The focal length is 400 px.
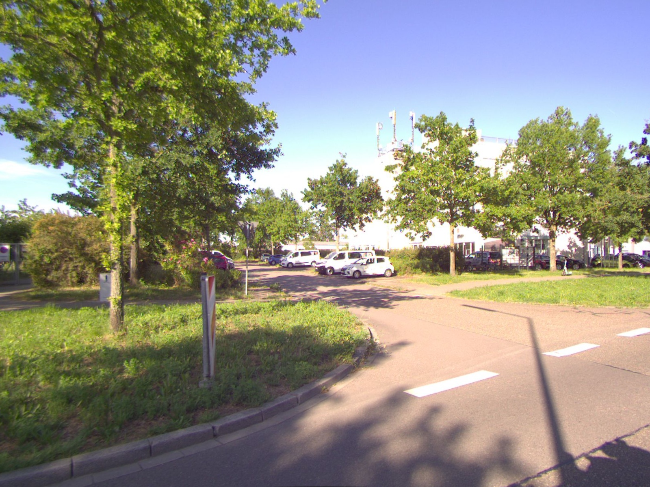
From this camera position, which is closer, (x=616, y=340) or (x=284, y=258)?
(x=616, y=340)

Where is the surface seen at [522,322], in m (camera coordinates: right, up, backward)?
(4.48, -1.71, -9.05)

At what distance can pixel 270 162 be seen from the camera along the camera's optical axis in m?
16.5

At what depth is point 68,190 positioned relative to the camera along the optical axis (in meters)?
21.5

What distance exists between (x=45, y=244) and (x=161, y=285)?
3.99 metres

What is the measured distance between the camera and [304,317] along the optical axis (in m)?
8.54

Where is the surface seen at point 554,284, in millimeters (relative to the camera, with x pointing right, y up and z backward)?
(10059, -1716, -17537)

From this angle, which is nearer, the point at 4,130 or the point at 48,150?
the point at 4,130

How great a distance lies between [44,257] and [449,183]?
18831mm

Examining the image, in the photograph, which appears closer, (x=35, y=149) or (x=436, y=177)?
(x=35, y=149)

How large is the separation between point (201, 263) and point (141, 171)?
214 inches

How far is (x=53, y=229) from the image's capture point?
1376cm

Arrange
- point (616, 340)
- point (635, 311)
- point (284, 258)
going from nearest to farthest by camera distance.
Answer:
point (616, 340) < point (635, 311) < point (284, 258)

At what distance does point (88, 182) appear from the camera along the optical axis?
68.2ft

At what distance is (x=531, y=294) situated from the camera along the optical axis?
577 inches

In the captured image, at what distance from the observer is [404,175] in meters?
23.8

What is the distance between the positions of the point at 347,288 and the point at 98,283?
10.3 metres

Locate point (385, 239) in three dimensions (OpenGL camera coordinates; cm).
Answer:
(968, 67, -6409)

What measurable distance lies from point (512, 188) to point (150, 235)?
69.4ft

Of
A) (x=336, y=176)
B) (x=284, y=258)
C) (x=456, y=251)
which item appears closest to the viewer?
(x=456, y=251)

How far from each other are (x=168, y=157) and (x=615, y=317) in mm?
12617

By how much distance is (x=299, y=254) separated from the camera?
47497mm

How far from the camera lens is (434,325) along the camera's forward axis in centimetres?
871
